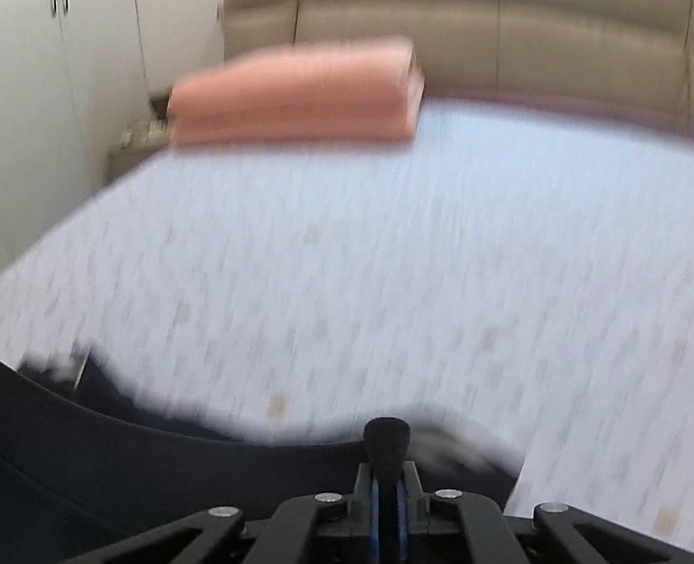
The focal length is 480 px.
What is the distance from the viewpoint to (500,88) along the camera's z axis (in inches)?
55.85

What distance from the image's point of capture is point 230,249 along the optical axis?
67.7 cm

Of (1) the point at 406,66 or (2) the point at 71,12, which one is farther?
(2) the point at 71,12

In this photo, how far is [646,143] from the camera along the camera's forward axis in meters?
1.207

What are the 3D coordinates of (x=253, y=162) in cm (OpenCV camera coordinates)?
(-20.2, -26.2, 101.9)

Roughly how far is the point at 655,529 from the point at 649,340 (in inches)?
9.80

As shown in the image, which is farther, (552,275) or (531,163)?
(531,163)

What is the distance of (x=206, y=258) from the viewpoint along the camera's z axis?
66.1 centimetres

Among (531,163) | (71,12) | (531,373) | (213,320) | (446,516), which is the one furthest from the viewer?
(71,12)

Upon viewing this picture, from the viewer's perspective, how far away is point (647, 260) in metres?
0.620

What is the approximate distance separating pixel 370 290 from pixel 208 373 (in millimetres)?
212

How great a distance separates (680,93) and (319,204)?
1.351 metres

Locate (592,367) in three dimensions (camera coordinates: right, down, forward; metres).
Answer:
(0.246, 0.080, 0.439)

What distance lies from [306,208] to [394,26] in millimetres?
999

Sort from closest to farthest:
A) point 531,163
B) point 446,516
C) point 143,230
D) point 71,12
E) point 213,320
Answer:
point 446,516, point 213,320, point 143,230, point 531,163, point 71,12

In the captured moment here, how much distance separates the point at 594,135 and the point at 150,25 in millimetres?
1847

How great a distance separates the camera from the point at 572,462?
0.346 meters

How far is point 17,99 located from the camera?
4.278ft

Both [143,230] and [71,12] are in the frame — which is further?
[71,12]

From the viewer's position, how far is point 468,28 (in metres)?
1.377

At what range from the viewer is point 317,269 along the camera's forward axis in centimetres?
61.3

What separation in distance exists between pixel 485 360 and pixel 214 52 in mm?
1912

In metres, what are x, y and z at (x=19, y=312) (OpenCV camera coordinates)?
(-0.480, 0.023, 0.593)
